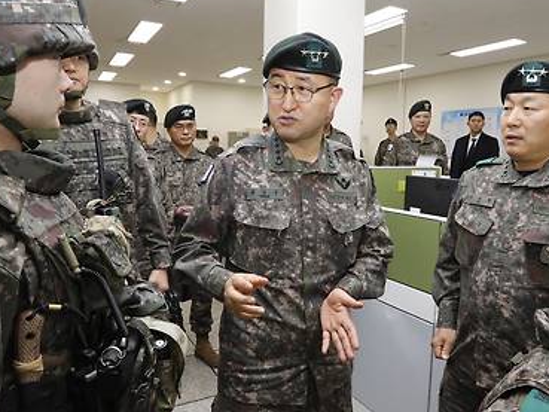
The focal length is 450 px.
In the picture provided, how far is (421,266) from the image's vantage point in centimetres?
216

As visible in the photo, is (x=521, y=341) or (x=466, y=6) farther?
(x=466, y=6)

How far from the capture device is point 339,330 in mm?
1208

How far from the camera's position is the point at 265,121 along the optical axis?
157 inches

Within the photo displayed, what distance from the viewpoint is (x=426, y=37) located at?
23.5 ft

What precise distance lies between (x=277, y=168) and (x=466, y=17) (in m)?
5.74

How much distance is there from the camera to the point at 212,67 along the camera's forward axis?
10768 mm

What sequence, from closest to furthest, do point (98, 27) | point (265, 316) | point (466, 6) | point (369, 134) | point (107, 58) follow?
1. point (265, 316)
2. point (466, 6)
3. point (98, 27)
4. point (107, 58)
5. point (369, 134)

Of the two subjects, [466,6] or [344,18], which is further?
[466,6]

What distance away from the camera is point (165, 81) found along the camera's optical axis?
44.2 ft

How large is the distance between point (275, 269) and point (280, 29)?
9.80 feet

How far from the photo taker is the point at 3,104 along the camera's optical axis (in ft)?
2.44

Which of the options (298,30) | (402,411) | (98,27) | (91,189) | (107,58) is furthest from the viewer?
(107,58)

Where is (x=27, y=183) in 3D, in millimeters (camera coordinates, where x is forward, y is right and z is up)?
(788, -407, 36)

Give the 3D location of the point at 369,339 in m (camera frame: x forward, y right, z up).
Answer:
(2.42, 0.52, -0.73)

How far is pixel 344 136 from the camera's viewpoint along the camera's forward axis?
3420 millimetres

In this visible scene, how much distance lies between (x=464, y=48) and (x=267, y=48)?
16.6 ft

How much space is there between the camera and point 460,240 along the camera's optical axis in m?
1.61

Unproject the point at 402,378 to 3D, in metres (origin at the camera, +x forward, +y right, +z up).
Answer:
(2.21, 0.64, -0.86)

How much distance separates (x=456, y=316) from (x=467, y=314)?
132mm

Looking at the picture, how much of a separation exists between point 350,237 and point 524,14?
5.80 metres

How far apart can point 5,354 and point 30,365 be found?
0.14 ft

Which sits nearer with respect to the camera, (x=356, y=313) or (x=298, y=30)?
(x=356, y=313)
